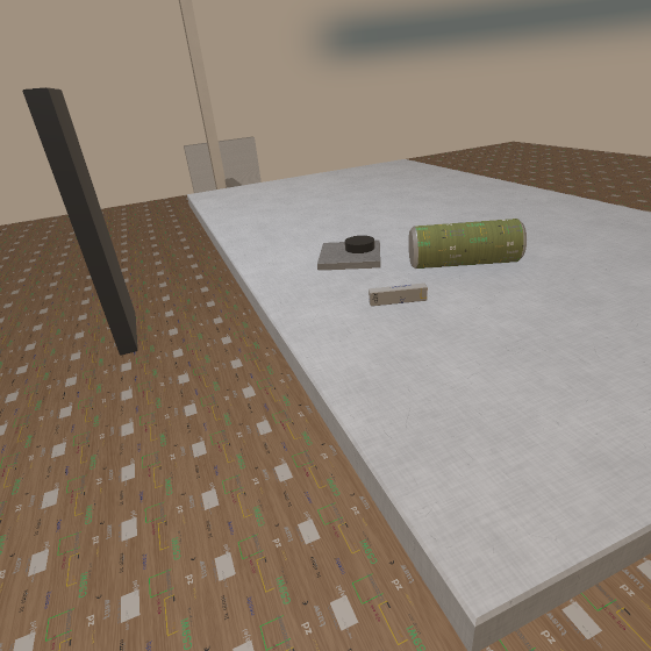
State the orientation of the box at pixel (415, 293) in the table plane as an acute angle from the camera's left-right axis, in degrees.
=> 3
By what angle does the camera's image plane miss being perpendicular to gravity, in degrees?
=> 61
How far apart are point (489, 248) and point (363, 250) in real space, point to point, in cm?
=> 16.3
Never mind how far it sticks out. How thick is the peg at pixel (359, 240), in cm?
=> 4.1
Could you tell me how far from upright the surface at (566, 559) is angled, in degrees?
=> 90
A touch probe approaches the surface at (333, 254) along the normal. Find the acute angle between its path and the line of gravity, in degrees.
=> 0
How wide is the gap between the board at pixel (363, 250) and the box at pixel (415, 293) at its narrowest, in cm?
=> 9.6
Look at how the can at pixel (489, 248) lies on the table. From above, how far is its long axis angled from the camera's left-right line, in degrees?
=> 1
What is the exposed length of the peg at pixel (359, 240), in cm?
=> 1.2
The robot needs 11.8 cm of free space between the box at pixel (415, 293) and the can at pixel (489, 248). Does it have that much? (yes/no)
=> no
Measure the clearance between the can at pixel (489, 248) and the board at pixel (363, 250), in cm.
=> 3.7
